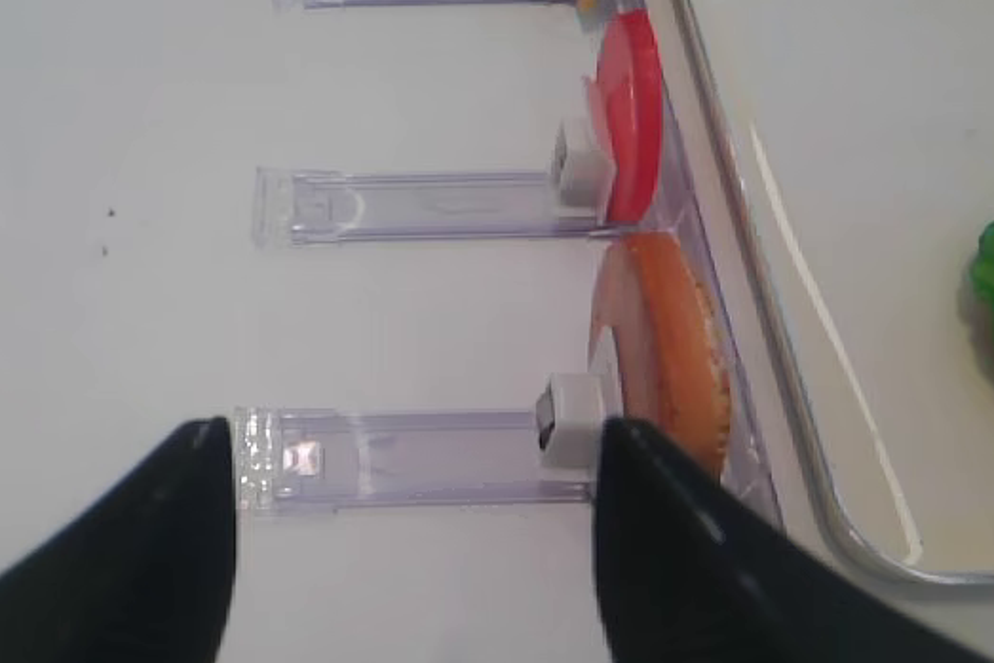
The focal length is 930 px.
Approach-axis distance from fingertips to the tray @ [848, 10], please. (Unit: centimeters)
31.8

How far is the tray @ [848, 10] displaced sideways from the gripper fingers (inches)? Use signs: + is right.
7.7

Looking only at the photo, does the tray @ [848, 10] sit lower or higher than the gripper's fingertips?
higher

